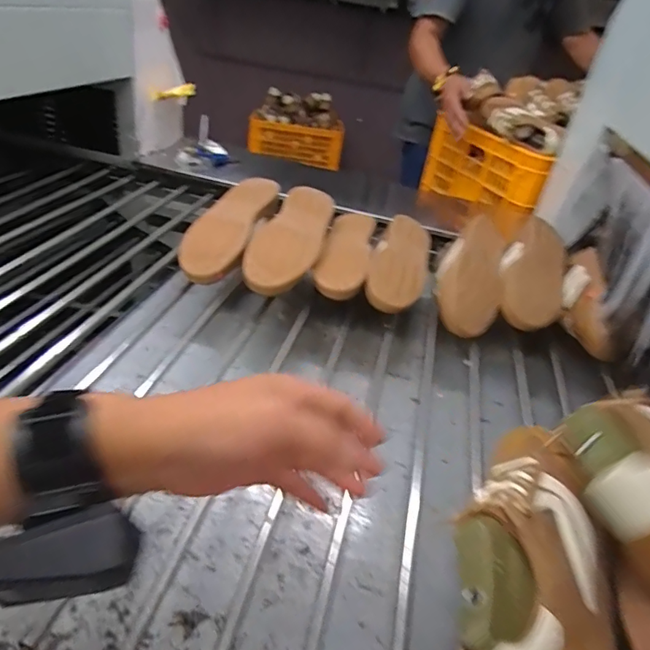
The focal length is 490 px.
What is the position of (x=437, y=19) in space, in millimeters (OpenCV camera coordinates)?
(298, -811, 1295)

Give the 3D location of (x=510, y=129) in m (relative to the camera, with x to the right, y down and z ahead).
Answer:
(0.428, -0.452, 1.126)

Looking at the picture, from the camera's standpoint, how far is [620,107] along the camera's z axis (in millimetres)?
899

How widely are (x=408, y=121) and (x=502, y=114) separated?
1.779 ft

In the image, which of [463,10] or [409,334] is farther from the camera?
[463,10]

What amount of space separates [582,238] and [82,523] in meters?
0.902

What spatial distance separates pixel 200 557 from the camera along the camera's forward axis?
18.31 inches

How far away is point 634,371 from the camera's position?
56.8cm

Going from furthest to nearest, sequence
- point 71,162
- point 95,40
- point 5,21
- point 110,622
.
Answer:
point 71,162 > point 95,40 > point 5,21 > point 110,622

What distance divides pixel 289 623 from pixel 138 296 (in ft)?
1.846

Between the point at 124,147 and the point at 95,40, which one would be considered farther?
the point at 124,147

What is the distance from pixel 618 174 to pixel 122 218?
2.851 ft

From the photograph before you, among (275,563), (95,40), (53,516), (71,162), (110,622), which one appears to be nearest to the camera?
(53,516)

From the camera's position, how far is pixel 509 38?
1.321m

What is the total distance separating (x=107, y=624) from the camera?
16.02 inches

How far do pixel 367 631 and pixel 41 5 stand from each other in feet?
3.109

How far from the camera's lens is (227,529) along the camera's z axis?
49.4cm

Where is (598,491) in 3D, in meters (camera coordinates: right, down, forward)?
(0.200, 0.122, 0.360)

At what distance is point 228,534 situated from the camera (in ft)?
1.603

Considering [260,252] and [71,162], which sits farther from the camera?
[71,162]

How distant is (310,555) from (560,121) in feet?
3.524

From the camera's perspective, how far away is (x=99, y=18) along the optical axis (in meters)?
0.848

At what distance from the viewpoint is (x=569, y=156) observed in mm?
1032
